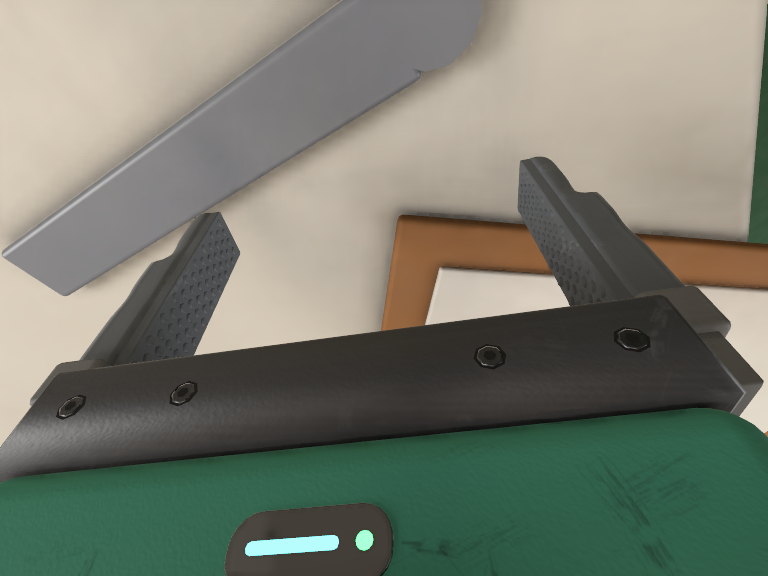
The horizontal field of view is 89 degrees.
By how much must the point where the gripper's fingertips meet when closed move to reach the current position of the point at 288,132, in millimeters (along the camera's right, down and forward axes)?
(-33, -33, 9)

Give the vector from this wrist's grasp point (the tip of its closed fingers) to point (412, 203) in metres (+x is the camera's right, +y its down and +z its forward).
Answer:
(0.020, -0.012, 0.043)

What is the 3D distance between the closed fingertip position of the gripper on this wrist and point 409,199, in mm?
47

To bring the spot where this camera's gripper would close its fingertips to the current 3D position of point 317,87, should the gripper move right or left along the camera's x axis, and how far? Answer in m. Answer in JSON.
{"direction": "left", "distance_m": 0.019}

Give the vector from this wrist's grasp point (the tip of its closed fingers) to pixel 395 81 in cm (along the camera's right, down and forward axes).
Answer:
(1.0, -4.8, -0.2)

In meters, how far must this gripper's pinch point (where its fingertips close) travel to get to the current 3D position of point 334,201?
0.05

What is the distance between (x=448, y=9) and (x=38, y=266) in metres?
0.23

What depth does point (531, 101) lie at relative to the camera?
16.3 centimetres

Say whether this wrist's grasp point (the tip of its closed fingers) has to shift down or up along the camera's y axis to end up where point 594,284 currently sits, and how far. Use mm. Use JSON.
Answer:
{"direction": "down", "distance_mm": 29}

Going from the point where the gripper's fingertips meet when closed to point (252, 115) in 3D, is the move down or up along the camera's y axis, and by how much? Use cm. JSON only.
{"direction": "up", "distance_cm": 3.8}

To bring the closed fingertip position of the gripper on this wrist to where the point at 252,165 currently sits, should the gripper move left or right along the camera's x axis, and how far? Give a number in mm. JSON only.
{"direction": "left", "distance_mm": 50}

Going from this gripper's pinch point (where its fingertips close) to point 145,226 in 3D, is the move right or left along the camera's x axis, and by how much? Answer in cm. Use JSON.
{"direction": "left", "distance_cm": 10.7}

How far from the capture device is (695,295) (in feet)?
0.25

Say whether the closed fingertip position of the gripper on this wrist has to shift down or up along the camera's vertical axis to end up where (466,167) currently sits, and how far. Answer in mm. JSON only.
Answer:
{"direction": "up", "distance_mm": 26}

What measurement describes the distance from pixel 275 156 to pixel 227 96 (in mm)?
27

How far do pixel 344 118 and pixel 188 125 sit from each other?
62 millimetres

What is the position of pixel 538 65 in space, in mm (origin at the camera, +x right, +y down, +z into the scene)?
(61, -87, 154)

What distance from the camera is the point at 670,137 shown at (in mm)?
174

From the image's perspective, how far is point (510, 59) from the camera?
0.15m

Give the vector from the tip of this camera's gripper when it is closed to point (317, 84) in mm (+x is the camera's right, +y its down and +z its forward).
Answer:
(-19, -47, -2)
